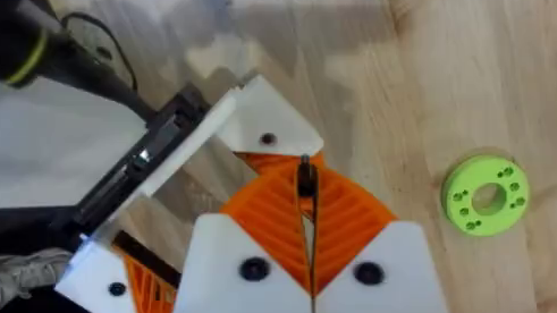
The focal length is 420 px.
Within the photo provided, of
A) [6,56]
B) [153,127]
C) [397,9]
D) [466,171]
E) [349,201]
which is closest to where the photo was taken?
[6,56]

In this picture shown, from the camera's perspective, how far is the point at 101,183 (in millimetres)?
218

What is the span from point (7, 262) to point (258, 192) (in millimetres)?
1657

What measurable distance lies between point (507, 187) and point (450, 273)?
4.85 inches

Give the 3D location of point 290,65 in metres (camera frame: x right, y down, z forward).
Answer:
(0.012, -0.087, 0.395)

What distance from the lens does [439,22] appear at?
1.263 feet

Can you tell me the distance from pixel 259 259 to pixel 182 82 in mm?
289

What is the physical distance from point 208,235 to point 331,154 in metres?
0.281

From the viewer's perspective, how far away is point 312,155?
0.240 metres

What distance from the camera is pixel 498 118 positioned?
1.358ft

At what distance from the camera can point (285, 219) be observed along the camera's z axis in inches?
6.50

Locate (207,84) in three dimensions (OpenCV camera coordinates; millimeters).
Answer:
(-67, -68, 400)

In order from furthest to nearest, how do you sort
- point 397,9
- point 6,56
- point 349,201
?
point 397,9 > point 349,201 > point 6,56

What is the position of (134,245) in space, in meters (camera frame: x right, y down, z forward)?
(-0.090, 0.056, 0.267)

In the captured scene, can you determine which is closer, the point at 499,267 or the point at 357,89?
the point at 357,89

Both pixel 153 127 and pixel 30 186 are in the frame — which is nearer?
pixel 30 186

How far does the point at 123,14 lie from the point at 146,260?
0.230 m

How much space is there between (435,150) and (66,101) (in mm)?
356

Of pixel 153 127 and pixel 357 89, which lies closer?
pixel 153 127

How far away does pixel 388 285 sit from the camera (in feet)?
0.429

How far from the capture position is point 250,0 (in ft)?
1.240

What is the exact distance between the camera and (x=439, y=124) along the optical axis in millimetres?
415

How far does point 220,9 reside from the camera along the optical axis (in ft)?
1.247
